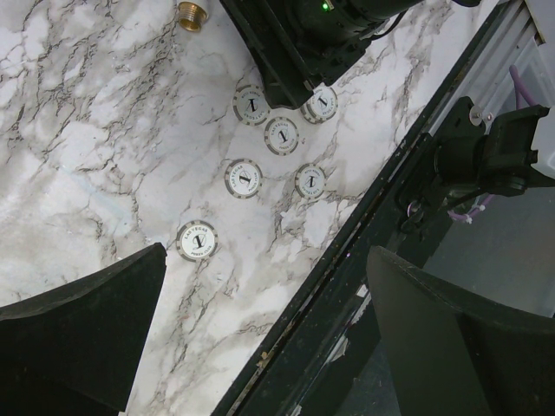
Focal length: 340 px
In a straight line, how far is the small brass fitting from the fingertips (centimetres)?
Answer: About 24.0 centimetres
